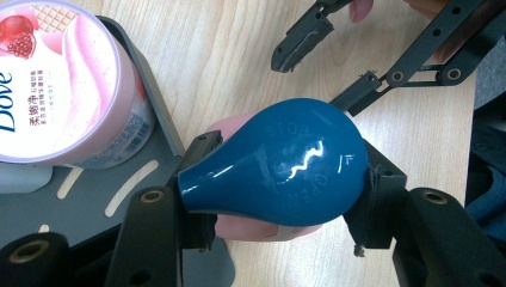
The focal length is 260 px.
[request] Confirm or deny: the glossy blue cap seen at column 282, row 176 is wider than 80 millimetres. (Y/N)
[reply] N
